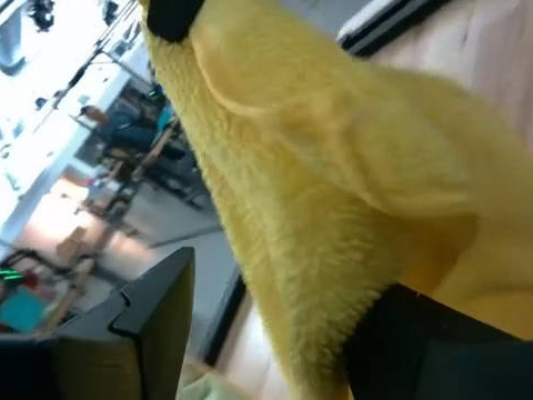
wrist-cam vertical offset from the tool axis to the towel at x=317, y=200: 2.8 centimetres up
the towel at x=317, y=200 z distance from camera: 8.1 centimetres
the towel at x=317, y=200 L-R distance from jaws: 1.0 centimetres to the right
